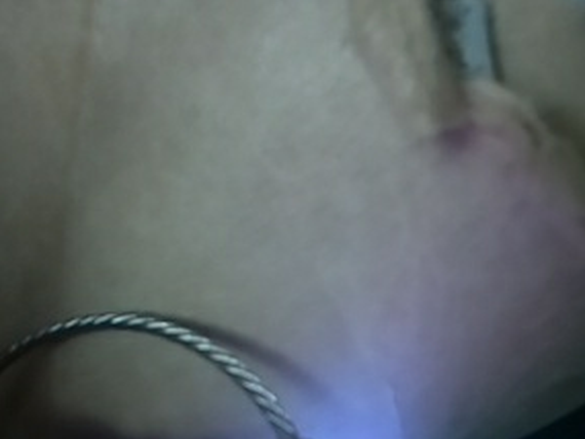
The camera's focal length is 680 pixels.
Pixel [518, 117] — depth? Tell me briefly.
The depth of pixel [518, 117] is 41 millimeters.
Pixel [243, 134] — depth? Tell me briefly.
The depth of pixel [243, 134] is 47 millimeters.
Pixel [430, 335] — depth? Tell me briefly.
The depth of pixel [430, 335] is 46 millimeters.
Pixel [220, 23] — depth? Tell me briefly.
The depth of pixel [220, 23] is 46 millimeters.
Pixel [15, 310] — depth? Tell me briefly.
The depth of pixel [15, 310] is 56 millimeters.
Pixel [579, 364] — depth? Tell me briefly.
The depth of pixel [579, 364] is 44 millimeters.
